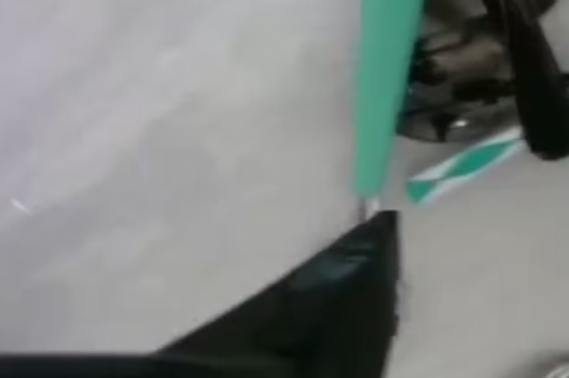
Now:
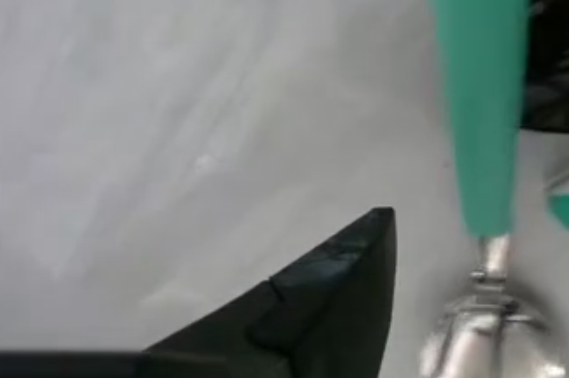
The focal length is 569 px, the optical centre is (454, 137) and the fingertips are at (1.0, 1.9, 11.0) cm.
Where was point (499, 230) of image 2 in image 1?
[374, 193]
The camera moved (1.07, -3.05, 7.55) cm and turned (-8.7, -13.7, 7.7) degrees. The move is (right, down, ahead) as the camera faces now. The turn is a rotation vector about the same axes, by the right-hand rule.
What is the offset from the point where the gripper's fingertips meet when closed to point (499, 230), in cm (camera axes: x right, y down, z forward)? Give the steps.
In image 1: (374, 193)
Lens distortion: small
With the camera's turn undone = (374, 193) rotated by (8.7, 13.7, -7.7) degrees = (513, 107)
Parallax in y = 107 - 230 = -123 px
Pixels from centre = 107 - 137 = -30 px
Depth = (focal length * move down - pixels from centre * move ahead) / parallax = (569 * (-3.05) - (-30) * 7.55) / (-123) = (-1735.45 - (-226.5)) / (-123) = -1508.95 / (-123) = 12.3 cm
Right of the camera = (x - centre x) * depth / focal length = (499 - 454) * 12.3 / 569 = 1.0 cm
Down from the camera = (y - centre y) * depth / focal length = (230 - 137) * 12.3 / 569 = 2.0 cm
Offset = (right, down, depth) - fingertips = (1.0, 2.0, 12.3) - (1.0, 1.9, 11.0) = (0.0, 0.1, 1.3) cm
Between the fingers? maybe
